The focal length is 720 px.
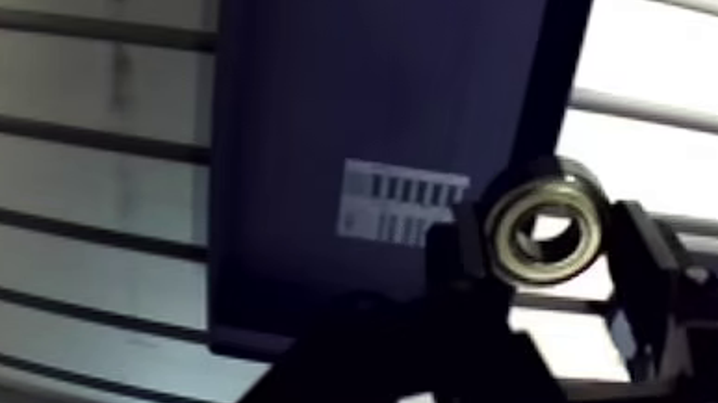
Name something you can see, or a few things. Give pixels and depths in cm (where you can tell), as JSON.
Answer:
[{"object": "dark rectangular tray", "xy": [383, 47], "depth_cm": 26.1}, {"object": "shiny metal ring bearing", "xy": [550, 218]}]

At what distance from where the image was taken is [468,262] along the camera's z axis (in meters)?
0.144

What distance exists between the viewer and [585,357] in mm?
336

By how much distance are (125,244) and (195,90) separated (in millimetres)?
90

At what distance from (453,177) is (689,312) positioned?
170 millimetres

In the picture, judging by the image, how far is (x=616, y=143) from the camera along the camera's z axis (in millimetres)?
280

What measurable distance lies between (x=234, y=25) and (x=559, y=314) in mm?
197

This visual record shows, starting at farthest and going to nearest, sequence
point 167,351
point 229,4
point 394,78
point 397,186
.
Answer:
point 167,351 → point 397,186 → point 394,78 → point 229,4

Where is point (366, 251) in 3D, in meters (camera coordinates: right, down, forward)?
(0.003, 0.021, 0.304)

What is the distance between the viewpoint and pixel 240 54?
263 mm

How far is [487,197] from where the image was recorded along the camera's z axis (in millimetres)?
174

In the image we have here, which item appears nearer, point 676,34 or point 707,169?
point 676,34

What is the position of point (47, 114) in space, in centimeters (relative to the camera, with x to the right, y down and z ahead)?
(-13.8, -3.7, 29.2)

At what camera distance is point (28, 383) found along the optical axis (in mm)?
378

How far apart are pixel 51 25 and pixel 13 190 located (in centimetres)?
8.5

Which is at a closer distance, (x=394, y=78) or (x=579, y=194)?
(x=579, y=194)

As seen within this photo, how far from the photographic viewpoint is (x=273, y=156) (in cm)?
28.6

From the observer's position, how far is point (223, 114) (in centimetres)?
26.3
